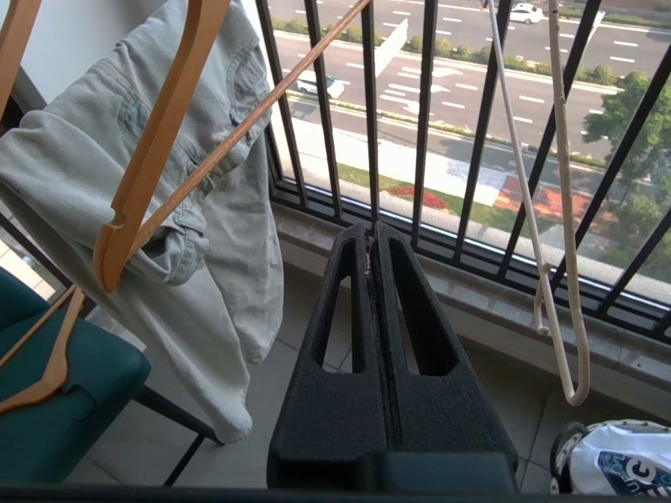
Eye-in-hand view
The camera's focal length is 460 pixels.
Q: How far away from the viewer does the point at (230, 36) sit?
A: approximately 57.1 centimeters
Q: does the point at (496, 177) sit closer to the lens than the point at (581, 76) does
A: no
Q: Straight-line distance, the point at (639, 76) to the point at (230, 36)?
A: approximately 63.7 centimeters
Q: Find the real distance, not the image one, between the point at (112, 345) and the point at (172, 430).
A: approximately 63.7 centimeters
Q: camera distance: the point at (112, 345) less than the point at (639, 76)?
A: no
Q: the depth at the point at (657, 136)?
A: approximately 79.2 centimeters
